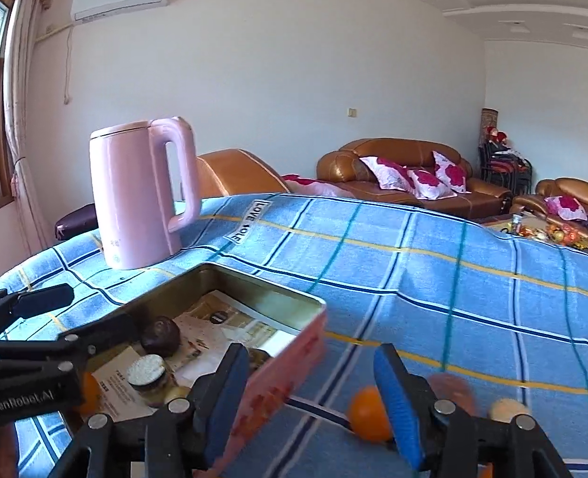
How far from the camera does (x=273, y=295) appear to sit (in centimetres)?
25.3

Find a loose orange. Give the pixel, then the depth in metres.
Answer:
(367, 414), 0.141 metres

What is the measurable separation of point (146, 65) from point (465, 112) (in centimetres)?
380.6

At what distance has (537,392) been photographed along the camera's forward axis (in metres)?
0.14

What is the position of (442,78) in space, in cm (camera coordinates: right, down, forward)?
(181.4, -211.0, 291.2)

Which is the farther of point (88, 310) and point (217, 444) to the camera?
point (88, 310)

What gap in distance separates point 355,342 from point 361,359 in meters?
0.02

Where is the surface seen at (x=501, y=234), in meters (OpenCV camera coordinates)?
(0.282, -0.015, 0.322)

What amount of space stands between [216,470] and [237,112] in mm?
2409

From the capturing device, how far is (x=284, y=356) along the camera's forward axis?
6.58 inches

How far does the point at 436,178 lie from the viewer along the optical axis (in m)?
2.39

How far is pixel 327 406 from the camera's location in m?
0.17

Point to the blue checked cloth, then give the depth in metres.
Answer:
(471,280), 0.285 metres

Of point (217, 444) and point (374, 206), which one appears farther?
point (374, 206)

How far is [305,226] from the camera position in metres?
0.42

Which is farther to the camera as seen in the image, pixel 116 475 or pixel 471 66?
pixel 471 66

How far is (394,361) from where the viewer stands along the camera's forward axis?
0.304ft

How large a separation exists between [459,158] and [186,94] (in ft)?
9.72

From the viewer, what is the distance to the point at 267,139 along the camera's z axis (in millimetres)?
2361
